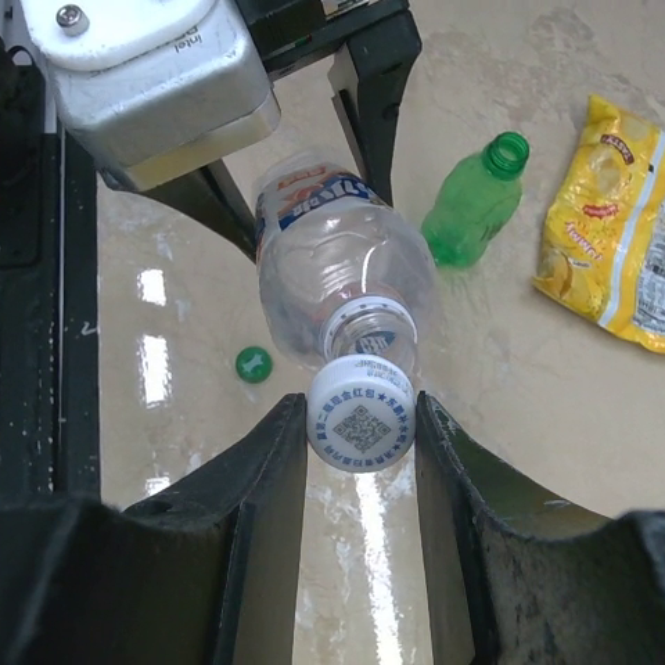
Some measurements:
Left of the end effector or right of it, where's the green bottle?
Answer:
right
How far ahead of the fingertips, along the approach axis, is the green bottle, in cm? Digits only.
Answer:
25.7
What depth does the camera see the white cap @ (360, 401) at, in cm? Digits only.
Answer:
13.8
